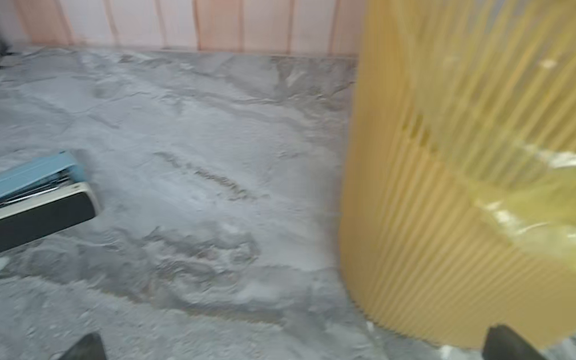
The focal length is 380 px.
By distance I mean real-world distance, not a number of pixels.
1. How far apart, point to point, are the point at (x=323, y=223) and the point at (x=458, y=323)?
15 cm.
2. Which is farther away in this picture, the point at (x=394, y=19) or the point at (x=510, y=248)?
The point at (x=510, y=248).
3. Give me the range from the camera to the point at (x=188, y=86).
49 cm.
